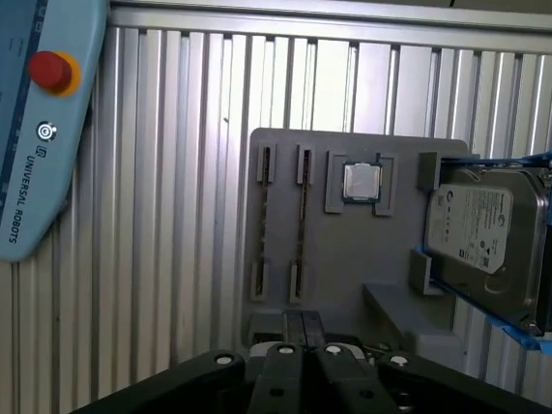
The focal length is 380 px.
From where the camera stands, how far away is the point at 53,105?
31.7 centimetres

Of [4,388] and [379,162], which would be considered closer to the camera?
[379,162]

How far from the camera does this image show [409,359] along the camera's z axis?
4.25 inches

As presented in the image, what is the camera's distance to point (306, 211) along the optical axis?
1.195ft

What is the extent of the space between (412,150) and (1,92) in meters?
0.370

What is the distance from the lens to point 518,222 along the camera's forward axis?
0.781 ft

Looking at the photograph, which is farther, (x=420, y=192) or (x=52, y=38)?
(x=420, y=192)

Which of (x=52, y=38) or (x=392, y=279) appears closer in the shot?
(x=52, y=38)

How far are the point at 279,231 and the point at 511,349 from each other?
0.269 meters

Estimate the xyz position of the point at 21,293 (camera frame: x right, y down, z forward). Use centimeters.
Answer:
(-25.3, 8.6, 37.5)

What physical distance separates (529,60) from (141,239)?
1.344 ft

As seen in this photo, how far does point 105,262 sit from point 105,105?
151 millimetres

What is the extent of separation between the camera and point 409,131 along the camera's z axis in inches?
14.32

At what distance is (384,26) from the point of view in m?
0.355

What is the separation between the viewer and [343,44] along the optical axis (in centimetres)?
35.6

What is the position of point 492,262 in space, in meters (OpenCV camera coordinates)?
(0.148, 0.038, 0.261)

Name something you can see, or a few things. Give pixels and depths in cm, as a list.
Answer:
- ribbed metal table (176,209): 36.8 cm
- hard drive (489,242): 26.5 cm
- grey parts tray (349,257): 37.0 cm
- small silver processor chip (359,182): 35.2 cm
- light-blue teach pendant (11,111): 32.3 cm
- ram (300,221): 36.3 cm

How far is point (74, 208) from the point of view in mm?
367
